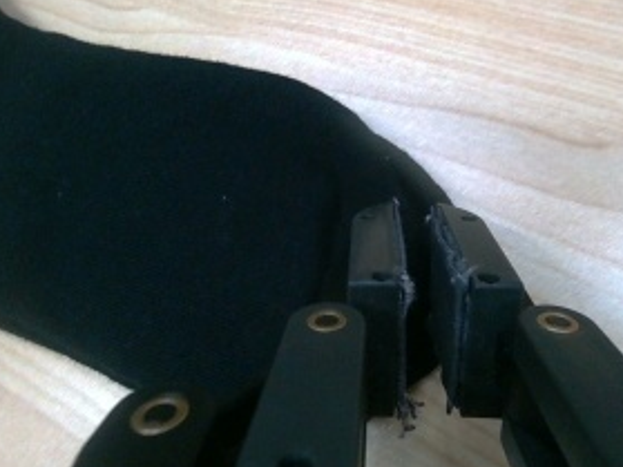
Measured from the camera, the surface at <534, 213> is 11.4 cm away.
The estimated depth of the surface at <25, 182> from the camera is 14.8 cm.
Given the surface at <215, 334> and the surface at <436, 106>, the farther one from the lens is the surface at <436, 106>.
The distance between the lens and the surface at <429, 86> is 13.4 cm.
